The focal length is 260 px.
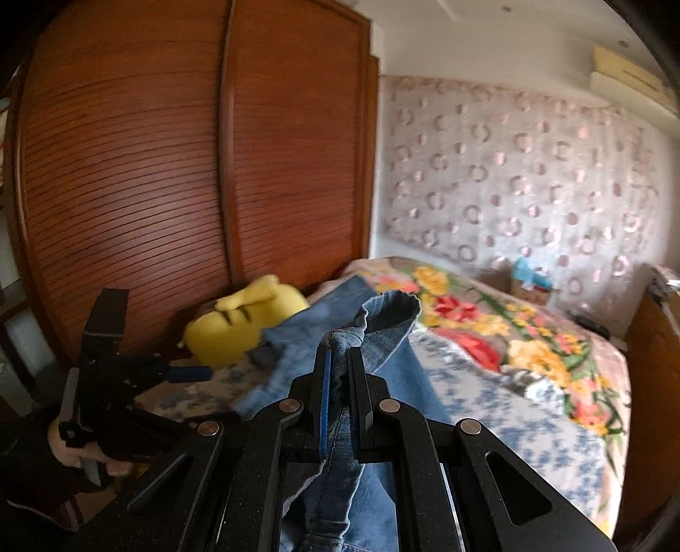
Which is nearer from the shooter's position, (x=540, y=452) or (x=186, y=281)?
(x=540, y=452)

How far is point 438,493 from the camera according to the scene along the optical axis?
0.046 meters

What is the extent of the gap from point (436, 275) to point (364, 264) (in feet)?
1.162

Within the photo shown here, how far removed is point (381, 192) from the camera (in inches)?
85.22

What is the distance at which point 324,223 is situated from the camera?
1.142m

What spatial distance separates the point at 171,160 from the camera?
1.907ft

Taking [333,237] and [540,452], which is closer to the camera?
[540,452]

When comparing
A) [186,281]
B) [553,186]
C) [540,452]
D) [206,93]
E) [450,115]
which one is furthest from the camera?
[450,115]

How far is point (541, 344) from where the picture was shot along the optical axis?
808 millimetres

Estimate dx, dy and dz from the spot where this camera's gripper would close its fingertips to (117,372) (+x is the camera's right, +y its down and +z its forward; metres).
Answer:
(-0.188, 0.032, 0.036)

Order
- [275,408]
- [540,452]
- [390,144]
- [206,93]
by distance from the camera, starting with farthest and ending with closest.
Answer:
[390,144] → [206,93] → [540,452] → [275,408]

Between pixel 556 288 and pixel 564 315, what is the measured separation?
196 mm

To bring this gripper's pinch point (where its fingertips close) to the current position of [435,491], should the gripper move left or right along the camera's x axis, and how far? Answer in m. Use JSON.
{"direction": "right", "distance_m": 0.022}

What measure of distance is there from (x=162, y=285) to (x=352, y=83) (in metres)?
1.109

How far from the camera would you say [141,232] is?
59.1 centimetres

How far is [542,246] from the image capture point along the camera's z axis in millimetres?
1402

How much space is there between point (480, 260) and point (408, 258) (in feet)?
2.557

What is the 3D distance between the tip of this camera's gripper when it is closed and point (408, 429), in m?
0.063

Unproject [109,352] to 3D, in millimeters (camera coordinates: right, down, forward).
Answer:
(-190, 51, 160)

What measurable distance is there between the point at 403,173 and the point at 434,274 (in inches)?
43.86

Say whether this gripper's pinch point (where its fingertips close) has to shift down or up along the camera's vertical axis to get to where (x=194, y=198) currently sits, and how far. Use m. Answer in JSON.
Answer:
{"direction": "up", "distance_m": 0.314}

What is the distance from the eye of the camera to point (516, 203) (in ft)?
4.711

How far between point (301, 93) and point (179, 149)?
19.69 inches

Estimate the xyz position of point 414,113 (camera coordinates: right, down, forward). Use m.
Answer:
(0.581, -1.352, 1.661)

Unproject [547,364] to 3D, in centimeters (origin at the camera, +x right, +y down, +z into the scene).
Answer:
(73.4, 25.6, 70.7)

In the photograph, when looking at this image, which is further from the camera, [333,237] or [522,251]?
[522,251]

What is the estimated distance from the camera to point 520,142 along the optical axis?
1.245 m
